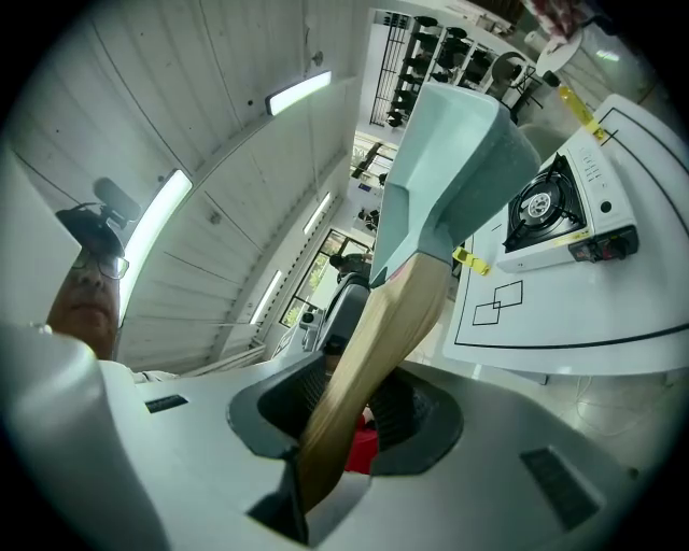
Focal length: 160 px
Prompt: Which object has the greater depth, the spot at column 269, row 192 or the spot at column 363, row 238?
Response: The spot at column 363, row 238 is the farther one.

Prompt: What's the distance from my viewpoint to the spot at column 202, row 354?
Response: Depth: 6.9 feet.

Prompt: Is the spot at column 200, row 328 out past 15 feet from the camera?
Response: nope

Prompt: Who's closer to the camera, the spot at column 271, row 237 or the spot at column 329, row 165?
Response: The spot at column 271, row 237 is closer to the camera.

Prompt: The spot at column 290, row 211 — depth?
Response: 9.9 feet from the camera.

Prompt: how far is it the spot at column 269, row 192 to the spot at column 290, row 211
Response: About 2.7 feet apart.

